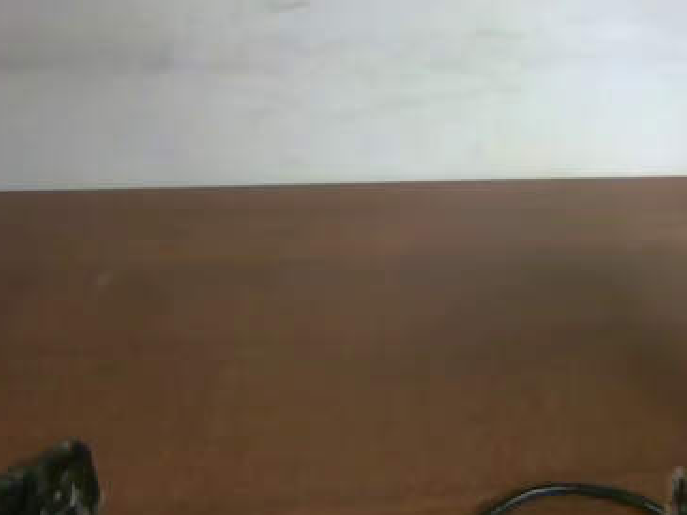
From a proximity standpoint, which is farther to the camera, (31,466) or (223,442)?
(223,442)

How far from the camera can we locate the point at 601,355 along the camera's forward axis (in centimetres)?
37.5

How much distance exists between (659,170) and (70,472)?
0.65 meters

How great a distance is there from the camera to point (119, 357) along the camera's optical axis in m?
0.40

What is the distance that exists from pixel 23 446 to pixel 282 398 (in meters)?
0.14

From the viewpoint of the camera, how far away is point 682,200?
0.57 meters

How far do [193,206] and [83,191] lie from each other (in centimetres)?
12.4

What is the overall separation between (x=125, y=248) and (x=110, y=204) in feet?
0.31

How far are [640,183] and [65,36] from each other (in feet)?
1.85

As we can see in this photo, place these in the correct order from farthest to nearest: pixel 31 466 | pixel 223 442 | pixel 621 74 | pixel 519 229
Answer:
pixel 621 74 → pixel 519 229 → pixel 223 442 → pixel 31 466

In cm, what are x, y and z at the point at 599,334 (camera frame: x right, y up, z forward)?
(17.1, -5.2, 39.4)

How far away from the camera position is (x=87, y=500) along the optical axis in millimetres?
96

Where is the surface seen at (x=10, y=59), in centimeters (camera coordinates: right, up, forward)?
(-29.6, 17.7, 57.6)

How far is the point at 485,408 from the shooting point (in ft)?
1.12

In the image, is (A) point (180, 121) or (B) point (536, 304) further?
(A) point (180, 121)

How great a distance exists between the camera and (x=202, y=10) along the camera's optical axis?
0.55 m

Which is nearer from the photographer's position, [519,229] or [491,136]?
[519,229]

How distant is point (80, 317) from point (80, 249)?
10.5 centimetres

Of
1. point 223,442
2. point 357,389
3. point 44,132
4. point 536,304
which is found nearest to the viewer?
point 223,442

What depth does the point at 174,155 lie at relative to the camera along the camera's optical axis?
0.62 meters

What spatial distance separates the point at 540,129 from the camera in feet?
1.96

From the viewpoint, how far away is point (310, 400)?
354 millimetres

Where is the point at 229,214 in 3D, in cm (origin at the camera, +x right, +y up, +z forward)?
(-10.2, 3.9, 57.1)
